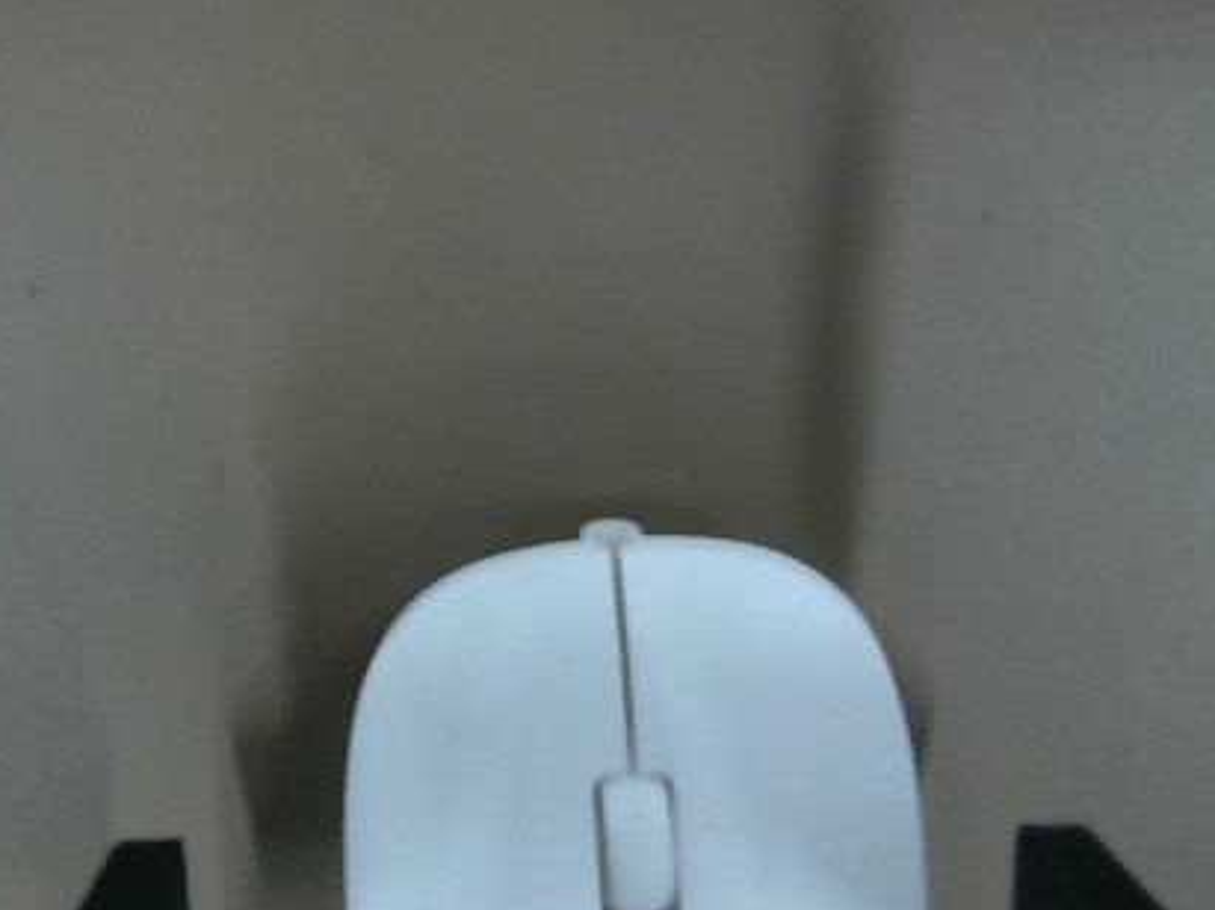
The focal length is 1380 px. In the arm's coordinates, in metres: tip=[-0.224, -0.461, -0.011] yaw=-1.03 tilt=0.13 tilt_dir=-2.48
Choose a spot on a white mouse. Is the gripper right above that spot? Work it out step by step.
White mouse: pixel (634, 816)
Where the gripper would land: (592, 863)
Error right in the picture ≈ 0.002 m
Error up in the picture ≈ 0.022 m
Picture right, in the arm's axes = (cos(yaw), sin(yaw)) = (cos(-1.03), sin(-1.03)) = (0.515, -0.857)
Picture up, in the arm's axes = (-sin(yaw), cos(yaw)) = (0.857, 0.515)
Move = error right × picture right + error up × picture up = 0.002 × (0.515, -0.857) + 0.022 × (0.857, 0.515) = (0.020, 0.010) m
Target = tip + move = (-0.224, -0.461) + (0.020, 0.010) = (-0.204, -0.451) m
Distance to move = √(0.020² + 0.010²) = 0.022 m
Lined up (within 0.02 m)? 0.022 ≥ 0.02, so no
